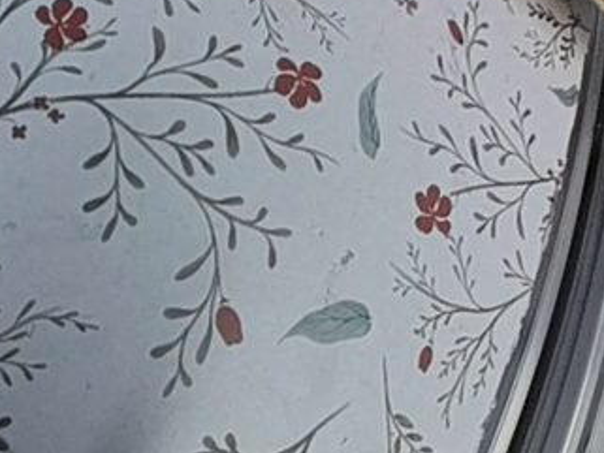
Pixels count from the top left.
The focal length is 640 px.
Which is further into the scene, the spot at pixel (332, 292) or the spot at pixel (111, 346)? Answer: spot at pixel (332, 292)
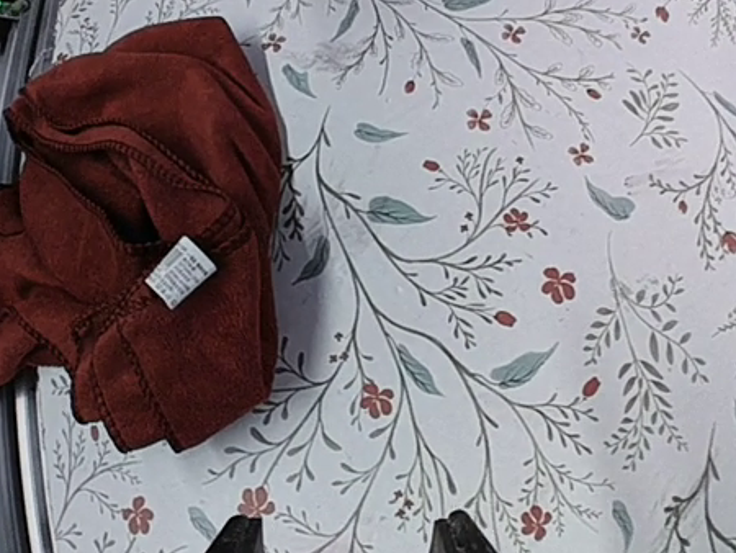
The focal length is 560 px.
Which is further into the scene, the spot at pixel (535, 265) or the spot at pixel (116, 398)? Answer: spot at pixel (535, 265)
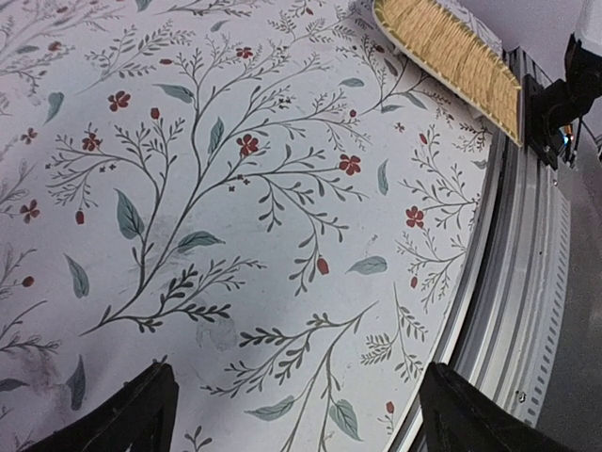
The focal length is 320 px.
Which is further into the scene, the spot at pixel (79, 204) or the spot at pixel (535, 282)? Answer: spot at pixel (535, 282)
